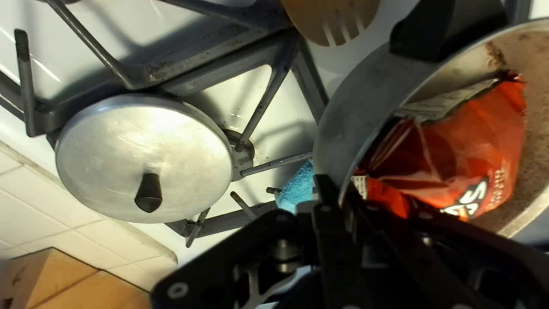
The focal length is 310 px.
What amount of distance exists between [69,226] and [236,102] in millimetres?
290

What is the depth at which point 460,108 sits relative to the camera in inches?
6.21

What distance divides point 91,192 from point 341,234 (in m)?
0.272

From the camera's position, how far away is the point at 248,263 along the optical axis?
0.098 metres

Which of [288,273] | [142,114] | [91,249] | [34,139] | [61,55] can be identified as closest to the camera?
[288,273]

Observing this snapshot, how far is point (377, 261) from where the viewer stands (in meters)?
0.107

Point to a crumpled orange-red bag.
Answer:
(454,146)

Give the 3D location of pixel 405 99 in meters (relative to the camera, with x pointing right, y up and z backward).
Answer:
(0.049, 0.022, -0.119)

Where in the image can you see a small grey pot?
(360, 111)

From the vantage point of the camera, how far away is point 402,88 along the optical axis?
0.406ft

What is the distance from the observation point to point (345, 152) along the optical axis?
14.1 centimetres

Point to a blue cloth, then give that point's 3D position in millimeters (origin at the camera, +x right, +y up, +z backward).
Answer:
(300,186), at (23, -29, -308)

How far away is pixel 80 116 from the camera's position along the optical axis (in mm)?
245

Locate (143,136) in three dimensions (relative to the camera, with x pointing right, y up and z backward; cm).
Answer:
(-10.6, 1.7, -25.2)

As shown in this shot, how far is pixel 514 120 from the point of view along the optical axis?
0.159m

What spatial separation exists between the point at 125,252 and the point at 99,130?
0.283 m

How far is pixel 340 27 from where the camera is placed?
0.228 meters

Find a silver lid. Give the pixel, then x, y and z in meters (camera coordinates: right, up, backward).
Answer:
(128,159), at (-0.126, -0.002, -0.267)

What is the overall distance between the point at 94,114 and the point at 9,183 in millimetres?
195

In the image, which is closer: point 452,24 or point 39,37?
point 452,24

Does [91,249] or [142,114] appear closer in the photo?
[142,114]
